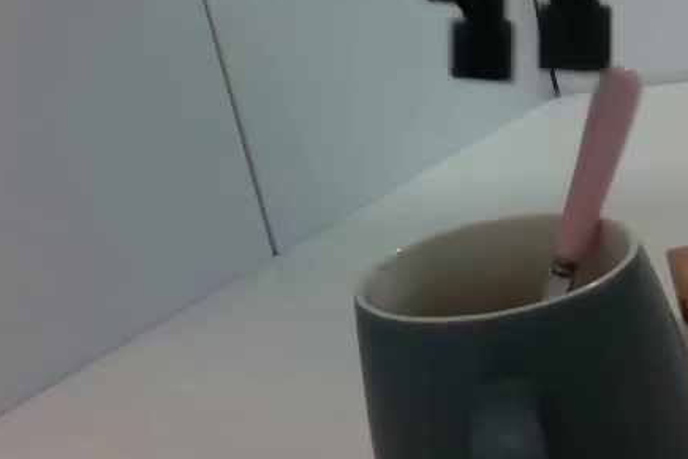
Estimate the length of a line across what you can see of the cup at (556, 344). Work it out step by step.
Physical span ~ 8.2 cm
Edge pixels: (359, 344), (682, 344)
Span in the image = 682 - 359 = 323 px
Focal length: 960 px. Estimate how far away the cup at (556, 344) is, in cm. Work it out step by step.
Depth = focal length * physical span / span in the image = 960 * 8.2 / 323 = 24.4 cm
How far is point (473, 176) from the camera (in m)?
0.733
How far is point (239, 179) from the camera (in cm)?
64.2
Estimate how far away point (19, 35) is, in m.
0.533
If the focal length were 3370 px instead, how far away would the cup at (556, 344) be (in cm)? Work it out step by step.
Depth = focal length * physical span / span in the image = 3370 * 8.2 / 323 = 85.6 cm
